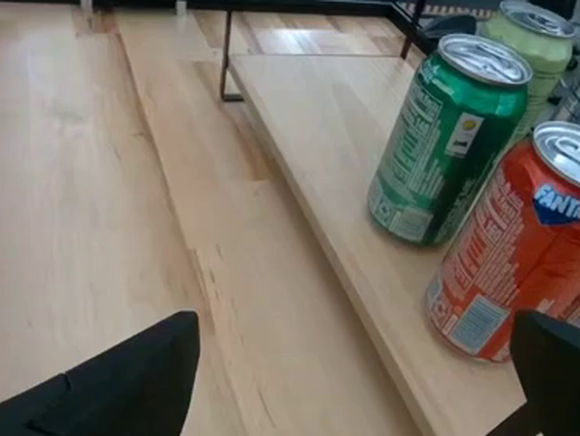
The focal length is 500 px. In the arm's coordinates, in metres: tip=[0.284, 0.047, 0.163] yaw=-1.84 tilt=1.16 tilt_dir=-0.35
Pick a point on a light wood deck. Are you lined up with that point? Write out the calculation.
Light wood deck: at (286, 115)
Going straight down, the gripper lands: below the image
Gap right in the image ≈ -0.013 m
Gap up in the image ≈ 0.309 m
Image right, in the arm's axes = (cos(yaw), sin(yaw)) = (cos(-1.84), sin(-1.84)) = (-0.266, -0.964)
Image up, in the arm's axes = (-sin(yaw), cos(yaw)) = (0.964, -0.266)
Move = gap right × image right + gap up × image up = -0.013 × (-0.266, -0.964) + 0.309 × (0.964, -0.266) = (0.301, -0.070) m
Goal = tip + move = (0.284, 0.047) + (0.301, -0.070) = (0.585, -0.023) m
Distance to move = √(0.301² + (-0.070)²) = 0.309 m
Lined up (within 0.02 m)? 0.309 ≥ 0.02, so no
